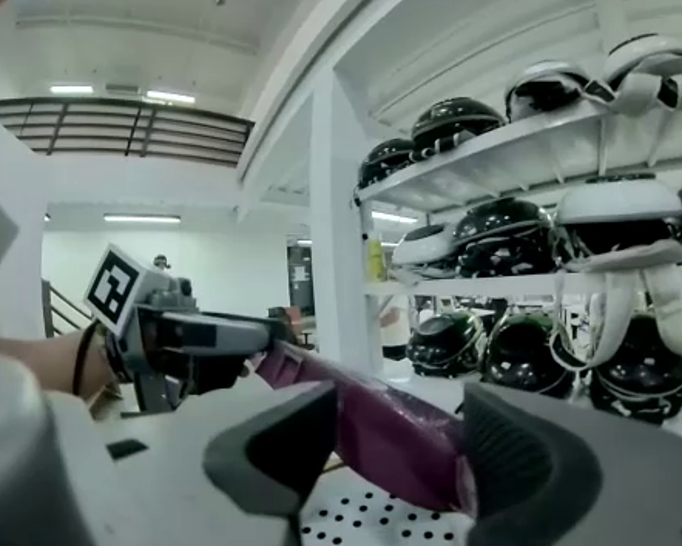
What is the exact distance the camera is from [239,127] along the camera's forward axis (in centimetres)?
321.9

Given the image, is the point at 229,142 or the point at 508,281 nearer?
the point at 508,281

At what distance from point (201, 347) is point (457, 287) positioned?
2.102ft

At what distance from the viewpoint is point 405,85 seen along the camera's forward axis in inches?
55.59

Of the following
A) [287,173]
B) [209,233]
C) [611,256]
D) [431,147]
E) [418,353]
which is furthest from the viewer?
[209,233]

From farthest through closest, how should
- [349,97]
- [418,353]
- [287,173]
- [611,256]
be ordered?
[287,173] → [349,97] → [418,353] → [611,256]

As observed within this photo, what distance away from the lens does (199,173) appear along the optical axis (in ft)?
9.84

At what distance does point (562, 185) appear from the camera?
0.69 m

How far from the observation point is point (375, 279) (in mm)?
996

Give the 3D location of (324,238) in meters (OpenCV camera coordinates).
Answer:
(-0.077, -0.159, 1.081)

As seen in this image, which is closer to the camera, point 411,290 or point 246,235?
point 411,290

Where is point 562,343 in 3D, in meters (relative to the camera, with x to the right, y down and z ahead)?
(0.515, 0.179, 0.384)

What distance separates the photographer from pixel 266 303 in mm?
4433

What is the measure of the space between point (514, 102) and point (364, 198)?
0.67 m

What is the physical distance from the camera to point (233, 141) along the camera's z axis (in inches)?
125.10

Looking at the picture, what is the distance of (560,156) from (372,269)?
86.9cm

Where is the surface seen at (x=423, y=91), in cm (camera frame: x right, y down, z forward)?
(56.7, -142.3, 144.4)

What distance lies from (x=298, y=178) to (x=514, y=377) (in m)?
3.28

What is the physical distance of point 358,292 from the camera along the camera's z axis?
3.464ft

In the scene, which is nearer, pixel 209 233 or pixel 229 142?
pixel 229 142

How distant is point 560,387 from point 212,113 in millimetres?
4531

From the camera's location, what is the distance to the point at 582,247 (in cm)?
35.2

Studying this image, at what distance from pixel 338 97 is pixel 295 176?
2152 millimetres
